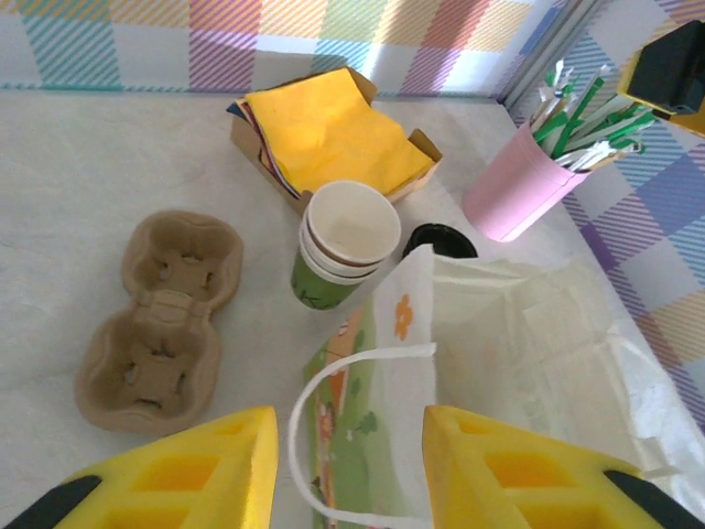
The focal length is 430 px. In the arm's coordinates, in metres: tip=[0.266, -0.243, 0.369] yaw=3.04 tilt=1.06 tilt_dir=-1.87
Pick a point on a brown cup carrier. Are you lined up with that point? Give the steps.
Brown cup carrier: at (160, 320)
Spot straight below the gripper: (212, 512)
Error right in the image ≈ -0.072 m
Error up in the image ≈ 0.145 m
Image right, in the arm's axes = (cos(yaw), sin(yaw)) = (cos(3.04), sin(3.04)) = (-0.995, 0.101)
Image up, in the arm's axes = (-sin(yaw), cos(yaw)) = (-0.101, -0.995)
Move = error right × image right + error up × image up = -0.072 × (-0.995, 0.101) + 0.145 × (-0.101, -0.995) = (0.057, -0.152) m
Target = tip + move = (0.266, -0.243) + (0.057, -0.152) = (0.323, -0.395) m
Length of the move = √(0.057² + (-0.152)²) = 0.162 m
Lined up (within 0.02 m)? 0.162 ≥ 0.02, so no
